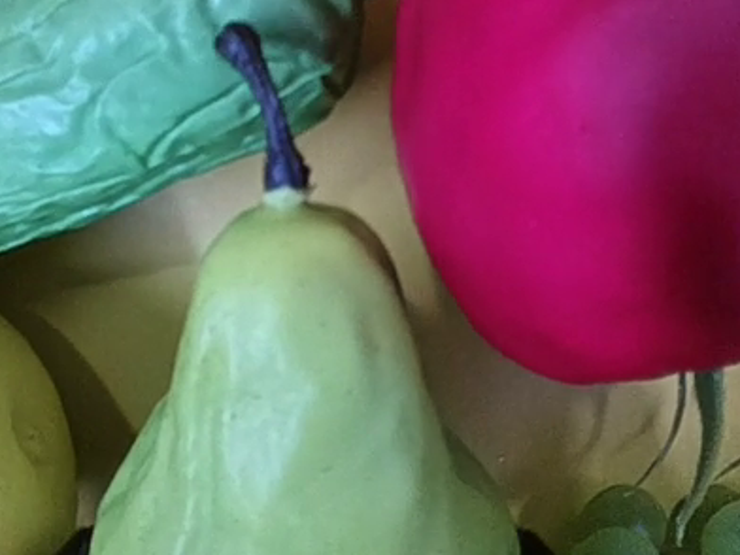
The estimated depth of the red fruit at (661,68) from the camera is 43 mm.
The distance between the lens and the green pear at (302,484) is 64 mm.
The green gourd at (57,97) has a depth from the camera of 70 mm.
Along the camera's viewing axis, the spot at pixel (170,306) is 121 mm out.
